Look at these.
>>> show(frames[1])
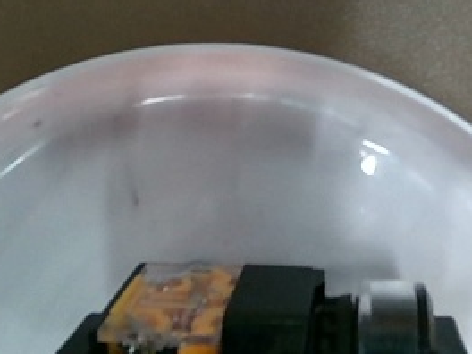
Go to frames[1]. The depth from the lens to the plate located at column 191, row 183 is 16.0 cm.
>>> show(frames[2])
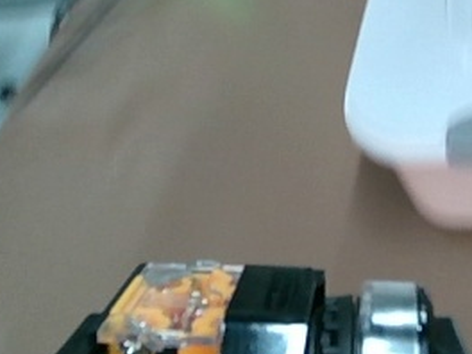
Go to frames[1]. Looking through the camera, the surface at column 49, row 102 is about 15.1 cm away.
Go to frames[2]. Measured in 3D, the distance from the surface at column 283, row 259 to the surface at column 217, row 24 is 38.8 cm.
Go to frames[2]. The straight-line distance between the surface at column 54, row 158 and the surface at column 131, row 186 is 14.0 cm.
